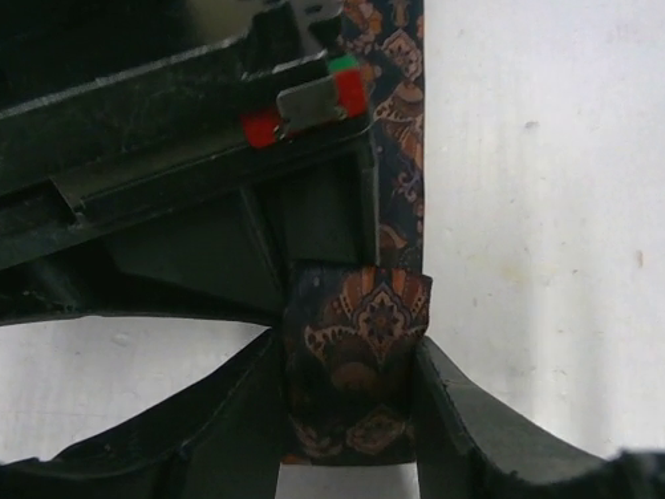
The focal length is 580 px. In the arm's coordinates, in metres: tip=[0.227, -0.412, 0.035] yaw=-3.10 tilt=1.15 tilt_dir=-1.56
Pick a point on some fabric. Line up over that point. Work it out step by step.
Fabric: pixel (356, 316)
Spot straight below the gripper: (347, 345)
Error right in the picture ≈ 0.001 m
Error up in the picture ≈ 0.004 m
Picture right, in the arm's axes = (cos(yaw), sin(yaw)) = (cos(-3.10), sin(-3.10)) = (-0.999, -0.042)
Picture up, in the arm's axes = (-sin(yaw), cos(yaw)) = (0.042, -0.999)
Move = error right * picture right + error up * picture up = 0.001 * (-0.999, -0.042) + 0.004 * (0.042, -0.999) = (-0.001, -0.004) m
Goal = tip + move = (0.227, -0.412) + (-0.001, -0.004) = (0.226, -0.416) m
Length of the move = sqrt((-0.001)^2 + (-0.004)^2) = 0.004 m
Lined up before the move (within 0.02 m)? 0.004 < 0.02, so yes
